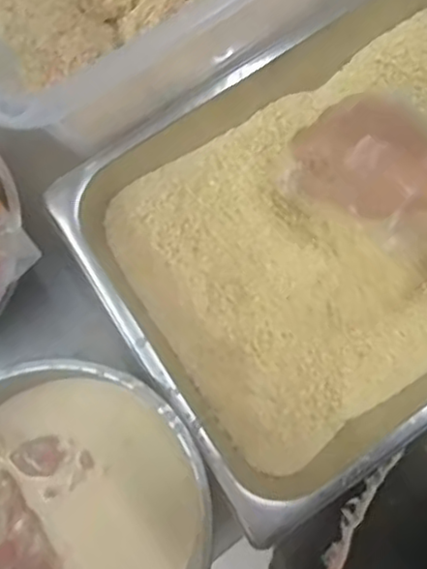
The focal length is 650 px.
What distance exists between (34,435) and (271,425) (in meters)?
0.192

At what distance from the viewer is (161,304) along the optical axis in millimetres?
584

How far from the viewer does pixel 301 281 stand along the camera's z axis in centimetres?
58.6

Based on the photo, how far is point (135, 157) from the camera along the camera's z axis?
59.7 cm

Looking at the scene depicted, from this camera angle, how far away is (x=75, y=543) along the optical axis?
0.575 meters

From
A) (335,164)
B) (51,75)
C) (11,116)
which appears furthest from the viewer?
(51,75)

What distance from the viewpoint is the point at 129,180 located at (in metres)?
0.602

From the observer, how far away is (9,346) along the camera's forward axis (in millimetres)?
635

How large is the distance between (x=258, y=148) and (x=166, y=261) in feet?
0.457

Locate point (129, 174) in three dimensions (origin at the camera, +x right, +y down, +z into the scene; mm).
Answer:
(-76, -102, 600)

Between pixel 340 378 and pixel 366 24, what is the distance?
34.5 cm

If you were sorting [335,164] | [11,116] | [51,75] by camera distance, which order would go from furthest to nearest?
[51,75] → [335,164] → [11,116]

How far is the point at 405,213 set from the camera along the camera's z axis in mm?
453

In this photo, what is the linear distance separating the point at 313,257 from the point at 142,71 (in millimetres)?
226

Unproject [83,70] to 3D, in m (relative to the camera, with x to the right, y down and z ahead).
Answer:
(-0.114, -0.188, 0.561)

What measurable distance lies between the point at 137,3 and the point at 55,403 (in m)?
0.357

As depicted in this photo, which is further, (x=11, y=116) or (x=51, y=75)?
(x=51, y=75)

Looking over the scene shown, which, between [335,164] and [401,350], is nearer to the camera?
[335,164]

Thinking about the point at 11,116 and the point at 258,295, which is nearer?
the point at 11,116

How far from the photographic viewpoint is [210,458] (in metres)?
0.522

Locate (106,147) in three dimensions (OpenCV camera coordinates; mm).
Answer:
(-93, -122, 575)

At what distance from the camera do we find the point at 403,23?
619mm

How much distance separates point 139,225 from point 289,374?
0.186 meters
